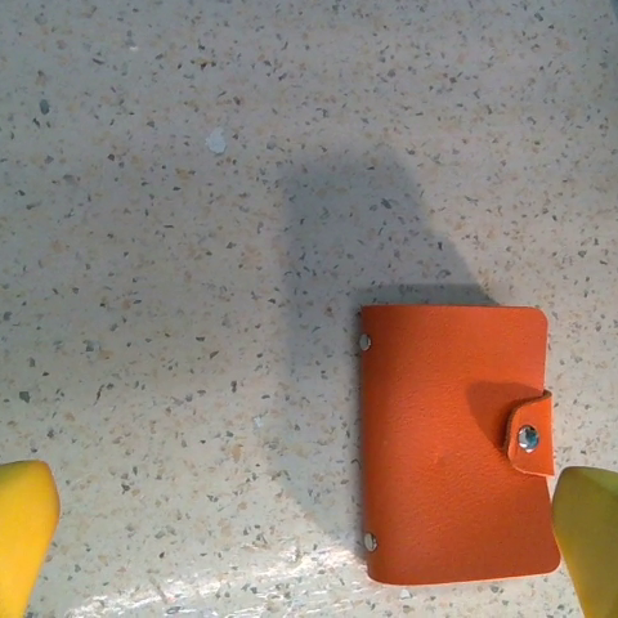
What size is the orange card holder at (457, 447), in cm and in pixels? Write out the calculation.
Physical span ≈ 10.3 cm
Edges: (451, 307), (463, 581)
Span in pixels = √((463 − 451)² + (581 − 307)²) = 274 px
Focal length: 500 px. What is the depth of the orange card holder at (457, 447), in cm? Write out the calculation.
Depth = focal length × physical span / span in pixels = 500 × 10.3 / 274 = 18.8 cm
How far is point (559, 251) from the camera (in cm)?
22.6
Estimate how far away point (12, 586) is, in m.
0.081
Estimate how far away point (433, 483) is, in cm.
18.8
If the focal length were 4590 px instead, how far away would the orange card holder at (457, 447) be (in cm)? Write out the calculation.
Depth = focal length × physical span / span in pixels = 4590 × 10.3 / 274 = 172.5 cm
